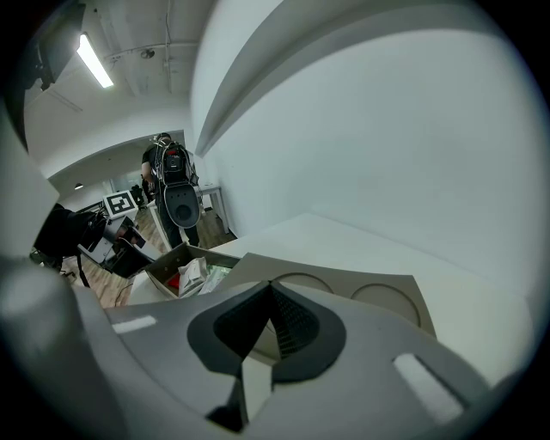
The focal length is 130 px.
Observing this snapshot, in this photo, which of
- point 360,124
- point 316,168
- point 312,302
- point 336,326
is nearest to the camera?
point 336,326

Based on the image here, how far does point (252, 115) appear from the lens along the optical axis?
66.3 cm

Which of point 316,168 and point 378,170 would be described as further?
point 316,168

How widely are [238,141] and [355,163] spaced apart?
0.885 meters

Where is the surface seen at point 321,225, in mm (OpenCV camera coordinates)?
(165, 28, 407)

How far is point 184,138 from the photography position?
7.709 ft

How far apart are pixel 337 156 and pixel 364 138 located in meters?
0.100

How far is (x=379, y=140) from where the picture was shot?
0.245 metres

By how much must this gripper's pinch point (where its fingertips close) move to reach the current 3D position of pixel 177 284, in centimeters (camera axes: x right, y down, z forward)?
(-18.5, 8.4, 10.7)

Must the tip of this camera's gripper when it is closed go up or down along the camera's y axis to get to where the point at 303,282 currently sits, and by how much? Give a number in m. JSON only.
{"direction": "down", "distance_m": 0.022}

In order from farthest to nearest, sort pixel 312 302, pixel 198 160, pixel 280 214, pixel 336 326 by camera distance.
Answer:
pixel 198 160 → pixel 280 214 → pixel 312 302 → pixel 336 326

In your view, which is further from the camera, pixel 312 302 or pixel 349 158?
pixel 349 158

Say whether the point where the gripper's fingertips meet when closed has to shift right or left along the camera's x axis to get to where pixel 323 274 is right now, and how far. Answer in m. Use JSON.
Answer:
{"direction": "right", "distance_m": 0.069}

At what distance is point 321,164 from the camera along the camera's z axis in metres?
0.415

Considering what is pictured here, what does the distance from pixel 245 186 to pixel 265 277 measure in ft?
3.126

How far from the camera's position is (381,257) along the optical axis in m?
0.238

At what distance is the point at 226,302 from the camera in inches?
2.62

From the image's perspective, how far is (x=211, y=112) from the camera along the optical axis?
2.874ft

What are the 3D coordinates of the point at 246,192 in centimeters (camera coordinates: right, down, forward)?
(-20.6, -20.4, 103.8)

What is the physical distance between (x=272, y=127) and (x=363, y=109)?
42.2 cm

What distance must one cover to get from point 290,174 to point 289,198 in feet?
0.382

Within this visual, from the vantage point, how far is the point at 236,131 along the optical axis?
0.890 metres

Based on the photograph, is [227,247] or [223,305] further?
[227,247]

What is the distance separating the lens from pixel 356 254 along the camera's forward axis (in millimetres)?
262

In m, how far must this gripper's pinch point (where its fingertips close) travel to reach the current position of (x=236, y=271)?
0.073

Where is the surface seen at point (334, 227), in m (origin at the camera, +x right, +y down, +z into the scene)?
(0.202, 0.033, 0.389)

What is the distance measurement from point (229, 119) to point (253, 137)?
499 millimetres
